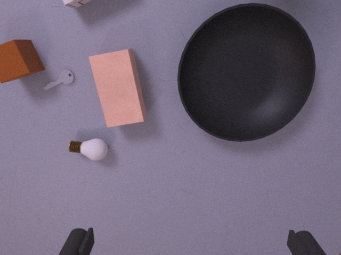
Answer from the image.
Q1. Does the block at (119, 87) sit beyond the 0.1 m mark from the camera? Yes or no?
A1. yes

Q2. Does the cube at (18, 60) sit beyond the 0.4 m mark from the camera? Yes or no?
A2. no

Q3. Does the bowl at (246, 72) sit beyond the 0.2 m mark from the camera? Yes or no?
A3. yes

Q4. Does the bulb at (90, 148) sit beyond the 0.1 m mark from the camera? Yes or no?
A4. yes

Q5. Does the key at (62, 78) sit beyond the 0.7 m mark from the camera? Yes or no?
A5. no

